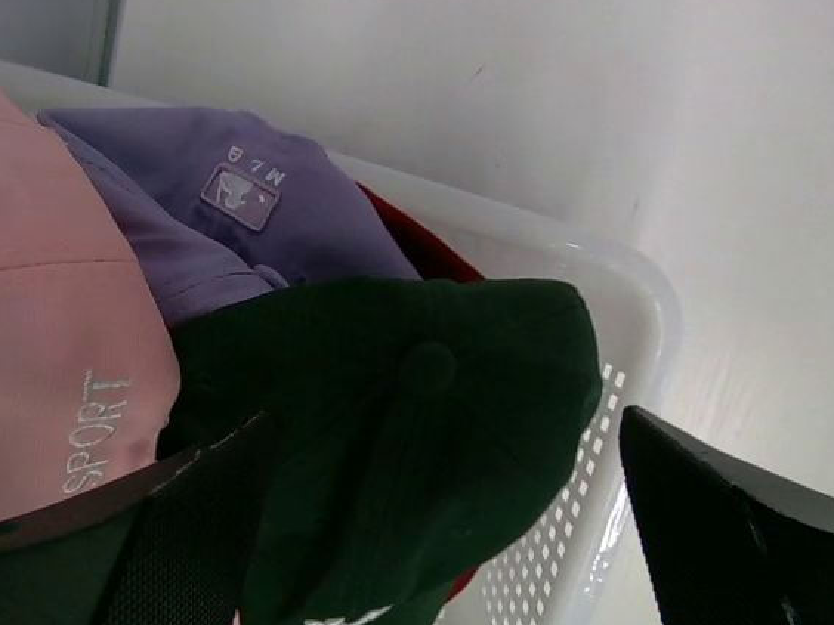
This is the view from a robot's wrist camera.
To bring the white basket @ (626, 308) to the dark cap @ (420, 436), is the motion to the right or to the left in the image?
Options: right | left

left

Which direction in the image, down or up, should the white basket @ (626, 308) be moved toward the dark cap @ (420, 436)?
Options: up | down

down

